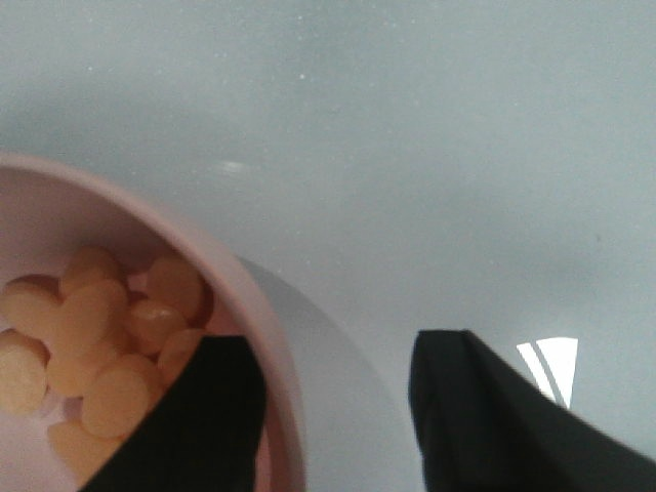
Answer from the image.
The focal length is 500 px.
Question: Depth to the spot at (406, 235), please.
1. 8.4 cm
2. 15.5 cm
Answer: 2

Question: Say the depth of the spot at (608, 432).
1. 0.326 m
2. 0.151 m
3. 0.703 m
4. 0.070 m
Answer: 2

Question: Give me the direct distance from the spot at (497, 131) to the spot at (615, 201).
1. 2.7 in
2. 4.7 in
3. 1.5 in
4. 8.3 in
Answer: 3

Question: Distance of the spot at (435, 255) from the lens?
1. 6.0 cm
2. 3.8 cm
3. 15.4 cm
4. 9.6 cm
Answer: 3

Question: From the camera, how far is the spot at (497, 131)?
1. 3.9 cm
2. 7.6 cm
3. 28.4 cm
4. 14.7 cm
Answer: 4

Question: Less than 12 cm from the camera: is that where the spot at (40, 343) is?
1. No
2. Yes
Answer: 1

